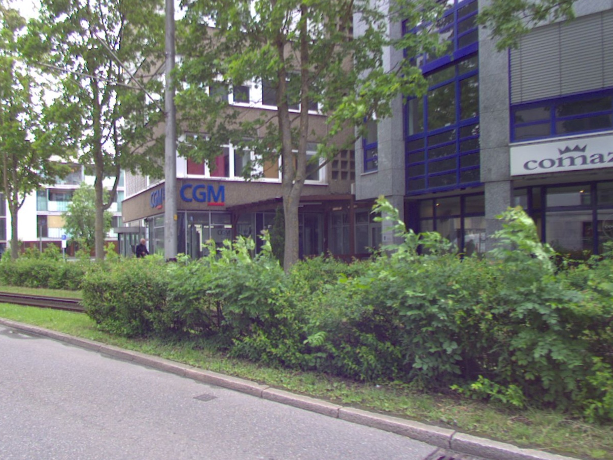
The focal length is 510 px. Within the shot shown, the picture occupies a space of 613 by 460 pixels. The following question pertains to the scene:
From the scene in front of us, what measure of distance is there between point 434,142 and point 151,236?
1487 centimetres

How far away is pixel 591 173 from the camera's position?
43.1ft

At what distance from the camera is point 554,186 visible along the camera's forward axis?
52.1ft

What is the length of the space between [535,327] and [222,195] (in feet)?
59.9

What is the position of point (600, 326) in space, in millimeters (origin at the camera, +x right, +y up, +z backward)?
(2405, -780, -4610)

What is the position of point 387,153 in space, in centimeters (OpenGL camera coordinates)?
(264, 250, -1772)

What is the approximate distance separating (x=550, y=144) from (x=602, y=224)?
3.38m

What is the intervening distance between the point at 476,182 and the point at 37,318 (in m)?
12.2

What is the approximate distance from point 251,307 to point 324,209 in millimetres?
14731

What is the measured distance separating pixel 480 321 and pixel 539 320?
497mm

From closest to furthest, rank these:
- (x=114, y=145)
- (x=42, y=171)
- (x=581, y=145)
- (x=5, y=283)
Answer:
(x=581, y=145), (x=114, y=145), (x=5, y=283), (x=42, y=171)

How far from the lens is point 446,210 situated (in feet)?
68.7

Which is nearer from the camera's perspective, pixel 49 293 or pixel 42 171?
pixel 49 293

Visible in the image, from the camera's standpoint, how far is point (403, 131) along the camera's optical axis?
1771cm

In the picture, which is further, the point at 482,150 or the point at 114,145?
the point at 114,145

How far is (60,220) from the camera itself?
42.7 metres

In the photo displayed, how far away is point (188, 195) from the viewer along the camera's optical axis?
21232mm

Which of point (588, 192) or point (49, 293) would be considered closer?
point (588, 192)

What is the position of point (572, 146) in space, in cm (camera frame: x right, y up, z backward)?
(622, 192, -1319)

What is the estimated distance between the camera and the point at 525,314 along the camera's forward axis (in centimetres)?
471

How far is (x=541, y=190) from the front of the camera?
16182mm

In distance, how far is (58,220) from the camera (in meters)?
49.1

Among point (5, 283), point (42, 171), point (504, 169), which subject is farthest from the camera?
point (42, 171)
